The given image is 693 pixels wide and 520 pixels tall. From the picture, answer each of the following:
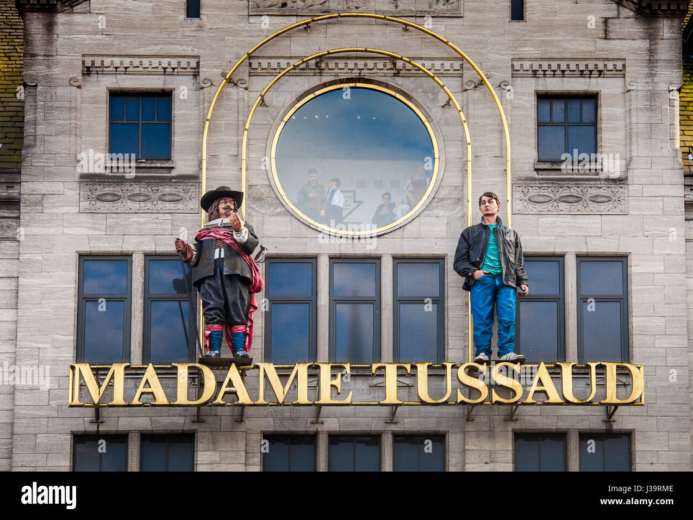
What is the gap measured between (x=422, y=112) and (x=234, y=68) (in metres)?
4.70

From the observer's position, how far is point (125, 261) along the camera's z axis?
123ft

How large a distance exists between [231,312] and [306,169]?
4.38 meters

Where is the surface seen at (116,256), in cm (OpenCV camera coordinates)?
(-548, -8, 3735)

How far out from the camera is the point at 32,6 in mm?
38223

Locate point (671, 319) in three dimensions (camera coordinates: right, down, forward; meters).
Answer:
(7.71, 1.40, 37.12)

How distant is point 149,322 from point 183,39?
699 cm

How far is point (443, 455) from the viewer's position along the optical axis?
120ft

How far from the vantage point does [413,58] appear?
3831cm

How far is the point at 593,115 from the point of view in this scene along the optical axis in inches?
1517

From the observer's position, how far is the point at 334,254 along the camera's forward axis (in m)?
37.4

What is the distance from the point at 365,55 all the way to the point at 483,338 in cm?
763

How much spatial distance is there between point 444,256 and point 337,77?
5140 millimetres

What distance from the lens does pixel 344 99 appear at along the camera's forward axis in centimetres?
3841

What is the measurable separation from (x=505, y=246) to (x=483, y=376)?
10.0 ft

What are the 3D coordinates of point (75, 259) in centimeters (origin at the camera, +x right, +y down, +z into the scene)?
(-643, -2, 3710)

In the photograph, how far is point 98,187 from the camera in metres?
37.6

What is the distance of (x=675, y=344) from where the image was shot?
37.0 m
